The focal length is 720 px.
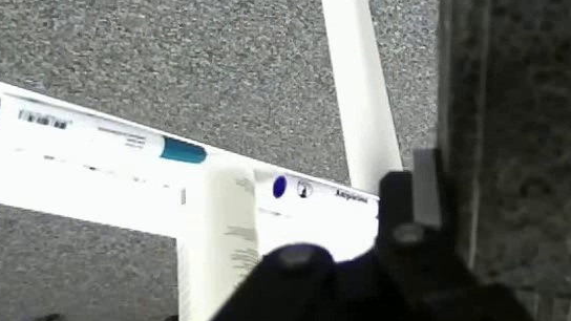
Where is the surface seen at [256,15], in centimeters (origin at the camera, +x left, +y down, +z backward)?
(5.8, -31.1, -154.6)

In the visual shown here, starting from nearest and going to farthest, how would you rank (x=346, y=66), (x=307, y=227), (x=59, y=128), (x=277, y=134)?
1. (x=59, y=128)
2. (x=307, y=227)
3. (x=346, y=66)
4. (x=277, y=134)

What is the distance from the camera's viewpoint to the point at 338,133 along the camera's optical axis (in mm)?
2005

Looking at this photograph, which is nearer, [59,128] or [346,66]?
[59,128]

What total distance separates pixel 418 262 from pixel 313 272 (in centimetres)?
1.7

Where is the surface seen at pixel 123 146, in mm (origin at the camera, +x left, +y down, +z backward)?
(93, -9, -449)

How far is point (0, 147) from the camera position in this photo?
1.455 ft

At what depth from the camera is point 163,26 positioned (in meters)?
1.558

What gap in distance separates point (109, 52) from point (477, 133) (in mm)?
1548

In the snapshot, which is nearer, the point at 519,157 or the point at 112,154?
the point at 519,157

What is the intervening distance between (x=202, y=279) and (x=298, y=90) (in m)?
1.377

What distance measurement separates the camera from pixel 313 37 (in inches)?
63.99

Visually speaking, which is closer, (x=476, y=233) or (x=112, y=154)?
(x=476, y=233)

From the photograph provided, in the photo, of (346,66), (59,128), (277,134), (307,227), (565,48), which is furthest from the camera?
(277,134)

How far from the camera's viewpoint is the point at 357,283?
0.413 feet

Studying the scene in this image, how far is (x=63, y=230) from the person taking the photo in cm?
233.1

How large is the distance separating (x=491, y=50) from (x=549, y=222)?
40 mm

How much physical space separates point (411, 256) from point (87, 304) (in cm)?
291.4

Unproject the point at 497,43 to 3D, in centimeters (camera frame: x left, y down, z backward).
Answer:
(-3.9, -2.2, -12.7)

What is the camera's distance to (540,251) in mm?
147

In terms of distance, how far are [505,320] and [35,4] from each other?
1502 millimetres

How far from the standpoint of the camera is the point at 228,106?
1.840m

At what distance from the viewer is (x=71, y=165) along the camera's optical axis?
460 millimetres
